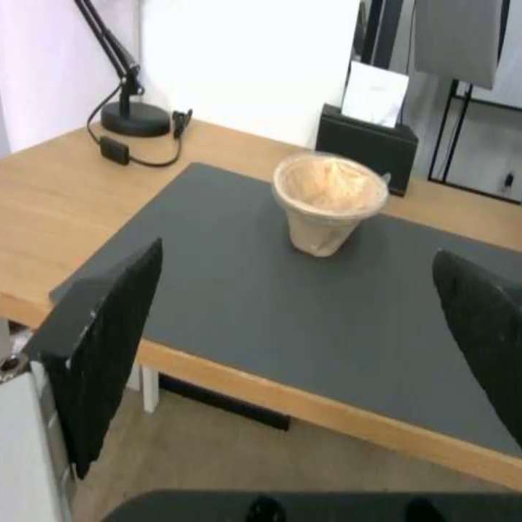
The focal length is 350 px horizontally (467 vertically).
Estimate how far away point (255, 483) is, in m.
1.14
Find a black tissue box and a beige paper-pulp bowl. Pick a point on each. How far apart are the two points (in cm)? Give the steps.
Black tissue box: pixel (379, 147), depth ≈ 70.5 cm
Beige paper-pulp bowl: pixel (328, 193), depth ≈ 56.0 cm
Gap across the image ≈ 15.7 cm
Depth gap = 70.5 - 56.0 = 14.5 cm
Straight-line distance = √(gap across the image² + depth gap²) = √(15.7² + 14.5²) = 21.4 cm
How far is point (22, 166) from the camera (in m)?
0.54
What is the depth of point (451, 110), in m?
2.68
